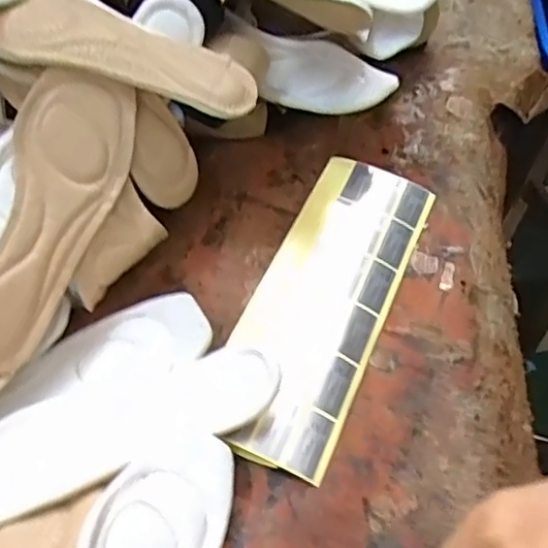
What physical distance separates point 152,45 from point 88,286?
16.5 centimetres

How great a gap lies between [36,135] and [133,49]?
83mm

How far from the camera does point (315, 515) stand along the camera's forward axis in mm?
365

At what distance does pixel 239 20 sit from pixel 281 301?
0.265m

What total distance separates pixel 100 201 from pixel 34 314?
82mm

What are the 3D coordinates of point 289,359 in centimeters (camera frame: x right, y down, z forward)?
(1.0, 5.5, 40.4)

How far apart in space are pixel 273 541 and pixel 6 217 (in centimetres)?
25.1

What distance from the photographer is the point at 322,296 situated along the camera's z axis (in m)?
0.441

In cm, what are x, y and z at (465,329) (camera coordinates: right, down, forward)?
(13.1, 3.8, 43.4)

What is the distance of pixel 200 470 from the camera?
36.0 cm

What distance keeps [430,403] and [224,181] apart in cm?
24.7

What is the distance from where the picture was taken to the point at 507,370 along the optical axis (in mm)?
428

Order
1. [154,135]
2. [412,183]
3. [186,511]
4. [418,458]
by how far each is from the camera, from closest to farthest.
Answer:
[186,511] < [418,458] < [154,135] < [412,183]

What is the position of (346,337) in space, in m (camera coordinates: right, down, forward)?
(0.049, 0.043, 0.428)

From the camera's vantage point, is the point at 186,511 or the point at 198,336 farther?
the point at 198,336

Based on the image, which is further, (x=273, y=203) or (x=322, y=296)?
(x=273, y=203)

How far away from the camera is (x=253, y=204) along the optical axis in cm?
51.3

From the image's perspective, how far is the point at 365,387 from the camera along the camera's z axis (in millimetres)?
414

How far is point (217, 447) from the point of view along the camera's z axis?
0.366 metres

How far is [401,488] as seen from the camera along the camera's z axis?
37.4 cm

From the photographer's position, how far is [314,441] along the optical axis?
385 mm

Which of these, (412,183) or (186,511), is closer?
(186,511)

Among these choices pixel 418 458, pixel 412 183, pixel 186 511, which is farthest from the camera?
pixel 412 183
